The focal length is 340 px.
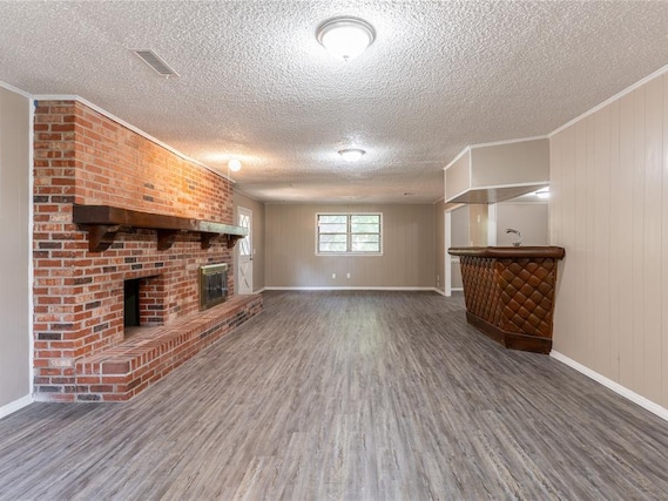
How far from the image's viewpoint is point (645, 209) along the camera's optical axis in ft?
7.52

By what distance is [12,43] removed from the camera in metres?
1.97

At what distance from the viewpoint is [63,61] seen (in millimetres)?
2165

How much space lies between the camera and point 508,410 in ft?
7.54

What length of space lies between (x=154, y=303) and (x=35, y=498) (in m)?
2.32

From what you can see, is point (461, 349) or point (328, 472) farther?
point (461, 349)

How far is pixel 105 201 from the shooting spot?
2.96 metres

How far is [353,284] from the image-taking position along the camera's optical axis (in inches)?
353

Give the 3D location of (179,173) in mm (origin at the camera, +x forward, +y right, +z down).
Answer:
(4214, -1891, -950)

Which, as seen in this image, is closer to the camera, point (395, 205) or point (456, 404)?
point (456, 404)

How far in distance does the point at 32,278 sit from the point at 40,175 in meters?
0.77

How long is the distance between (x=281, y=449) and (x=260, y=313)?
13.1 feet

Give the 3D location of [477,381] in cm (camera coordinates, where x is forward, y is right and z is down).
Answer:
(279, 121, 111)

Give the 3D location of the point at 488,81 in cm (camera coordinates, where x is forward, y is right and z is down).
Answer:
(234, 110, -120)

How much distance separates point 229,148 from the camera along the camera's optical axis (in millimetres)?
4008

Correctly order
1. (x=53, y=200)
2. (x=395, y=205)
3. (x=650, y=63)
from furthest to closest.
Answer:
1. (x=395, y=205)
2. (x=53, y=200)
3. (x=650, y=63)

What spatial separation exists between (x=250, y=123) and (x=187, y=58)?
44.4 inches

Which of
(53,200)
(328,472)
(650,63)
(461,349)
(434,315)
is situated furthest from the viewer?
(434,315)

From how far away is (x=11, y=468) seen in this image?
183 cm

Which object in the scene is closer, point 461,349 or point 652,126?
point 652,126

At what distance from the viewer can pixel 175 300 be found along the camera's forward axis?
3977mm

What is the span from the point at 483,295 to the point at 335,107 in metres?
2.88

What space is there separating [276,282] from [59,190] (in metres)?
6.64
